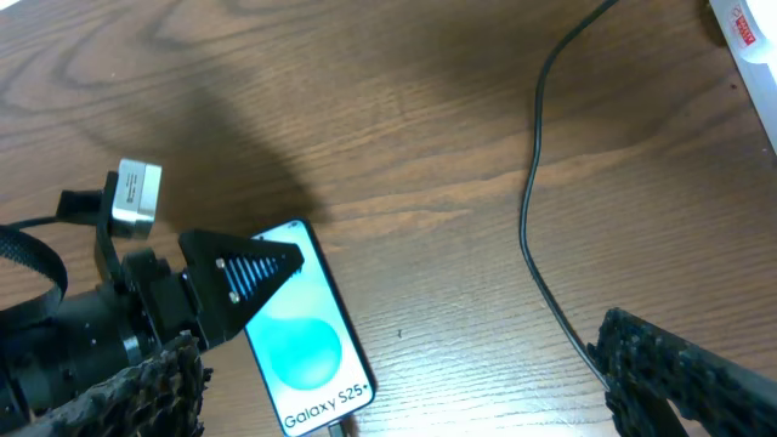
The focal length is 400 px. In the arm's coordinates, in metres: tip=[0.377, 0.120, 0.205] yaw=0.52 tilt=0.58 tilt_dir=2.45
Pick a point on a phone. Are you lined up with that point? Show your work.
Phone: at (319, 381)
Going straight down, the gripper lands at: (447, 293)
Offset right in the image ≈ -0.101 m
Offset up in the image ≈ -0.071 m
Image right, in the arm's axes = (cos(yaw), sin(yaw)) = (cos(0.52), sin(0.52)) = (0.868, 0.497)
Image up, in the arm's axes = (-sin(yaw), cos(yaw)) = (-0.497, 0.868)
Move = offset right · image right + offset up · image up = -0.101 · (0.868, 0.497) + (-0.071) · (-0.497, 0.868) = (-0.052, -0.112) m
Goal = tip + move = (0.377, 0.120) + (-0.052, -0.112) = (0.325, 0.008) m
Distance to move = √((-0.052)² + (-0.112)²) = 0.123 m
Lined up (within 0.02 m)? 0.123 ≥ 0.02, so no
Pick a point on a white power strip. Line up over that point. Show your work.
White power strip: at (765, 103)
Going straight down, the gripper lands at: (447, 293)
Offset right in the image ≈ 0.205 m
Offset up in the image ≈ 0.127 m
Image right, in the arm's axes = (cos(yaw), sin(yaw)) = (cos(0.52), sin(0.52)) = (0.868, 0.497)
Image up, in the arm's axes = (-sin(yaw), cos(yaw)) = (-0.497, 0.868)
Move = offset right · image right + offset up · image up = 0.205 · (0.868, 0.497) + 0.127 · (-0.497, 0.868) = (0.115, 0.212) m
Goal = tip + move = (0.377, 0.120) + (0.115, 0.212) = (0.492, 0.332) m
Distance to move = √(0.115² + 0.212²) = 0.241 m
Lined up to begin with (within 0.02 m)? 0.241 ≥ 0.02, so no
